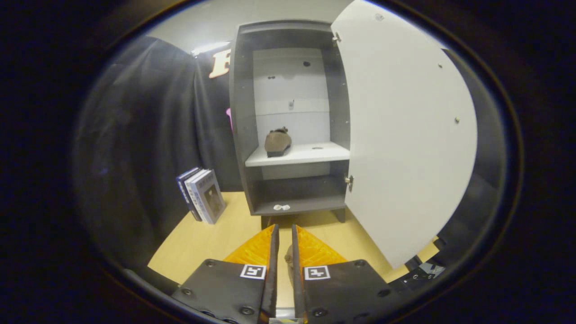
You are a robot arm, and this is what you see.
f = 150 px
From the look of it, the spot at (250, 234) is thirteen inches from the camera.
